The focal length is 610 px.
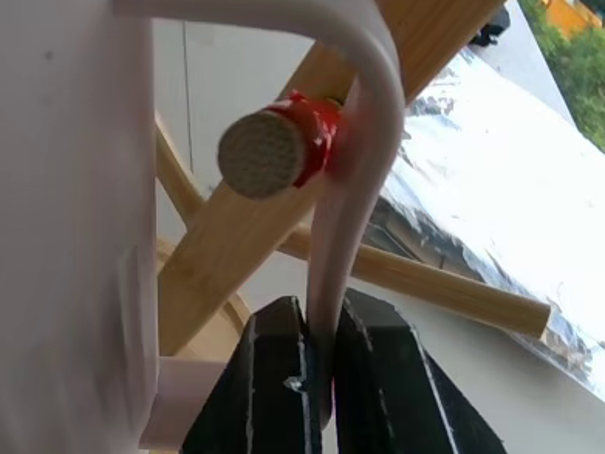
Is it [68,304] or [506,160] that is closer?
[68,304]

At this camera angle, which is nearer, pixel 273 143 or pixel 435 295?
pixel 273 143

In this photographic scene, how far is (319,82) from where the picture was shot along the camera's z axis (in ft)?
0.335

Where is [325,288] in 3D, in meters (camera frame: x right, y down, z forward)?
(0.003, 0.008, 0.081)

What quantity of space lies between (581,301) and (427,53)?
0.335 m

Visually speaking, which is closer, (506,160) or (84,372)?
(84,372)

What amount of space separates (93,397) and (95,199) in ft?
0.107

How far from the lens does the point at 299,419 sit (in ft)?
0.214

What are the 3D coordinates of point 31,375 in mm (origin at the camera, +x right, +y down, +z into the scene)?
(-34, 19, 73)

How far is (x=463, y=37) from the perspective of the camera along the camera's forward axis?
0.344 ft

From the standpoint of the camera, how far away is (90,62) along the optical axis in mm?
62

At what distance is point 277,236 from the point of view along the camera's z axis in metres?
0.133

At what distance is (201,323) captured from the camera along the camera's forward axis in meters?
0.161

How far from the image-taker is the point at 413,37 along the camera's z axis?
10.6 centimetres

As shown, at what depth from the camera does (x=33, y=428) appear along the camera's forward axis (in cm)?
7.9

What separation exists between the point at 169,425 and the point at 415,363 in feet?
0.177

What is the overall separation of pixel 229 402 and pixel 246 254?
0.076m

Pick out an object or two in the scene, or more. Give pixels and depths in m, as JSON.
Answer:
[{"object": "loop handle", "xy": [342, 151], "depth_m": 0.074}, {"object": "red-tipped peg", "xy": [277, 151], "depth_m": 0.073}]
